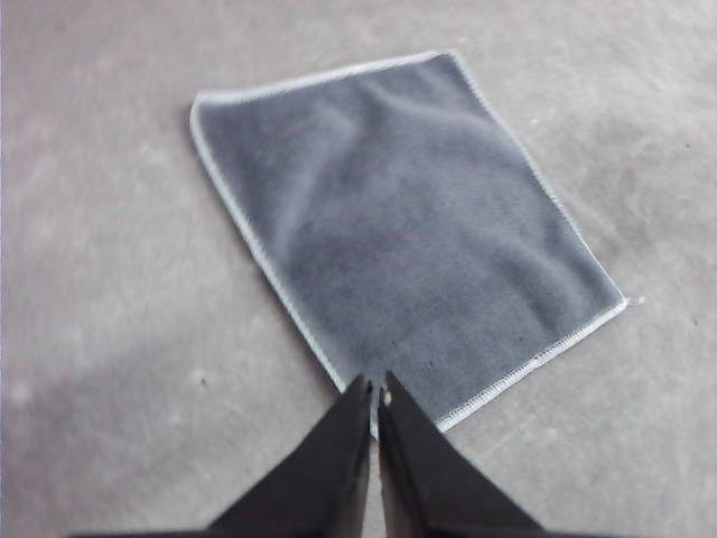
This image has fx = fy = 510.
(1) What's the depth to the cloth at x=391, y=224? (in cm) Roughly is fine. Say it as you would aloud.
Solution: thirty-four centimetres
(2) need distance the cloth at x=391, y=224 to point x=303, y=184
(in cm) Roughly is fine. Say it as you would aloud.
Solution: six centimetres
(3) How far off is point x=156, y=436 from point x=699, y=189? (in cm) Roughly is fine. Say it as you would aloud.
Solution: forty-eight centimetres
